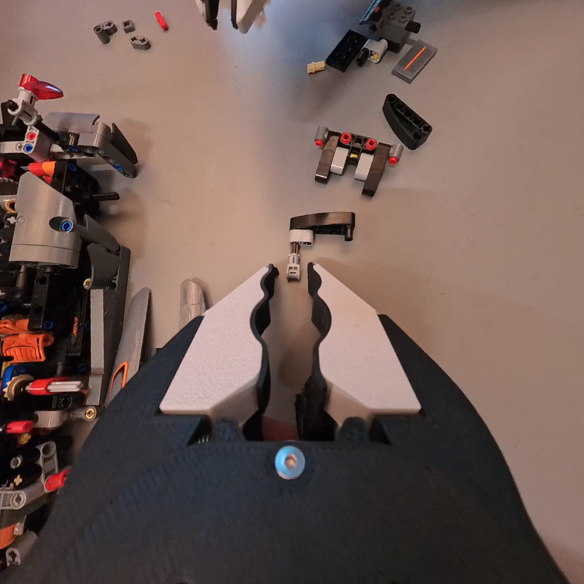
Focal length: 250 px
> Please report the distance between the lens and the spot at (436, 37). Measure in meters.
I'd say 0.181 meters.
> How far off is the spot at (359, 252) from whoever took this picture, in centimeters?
About 15.5 centimeters from the camera.
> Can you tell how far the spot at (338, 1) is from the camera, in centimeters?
I'd estimate 19.2 centimeters.
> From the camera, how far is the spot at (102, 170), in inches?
About 6.9 inches from the camera.
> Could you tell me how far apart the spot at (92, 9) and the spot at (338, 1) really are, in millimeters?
Approximately 204 millimeters.
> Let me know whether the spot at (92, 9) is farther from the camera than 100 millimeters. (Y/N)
Y.
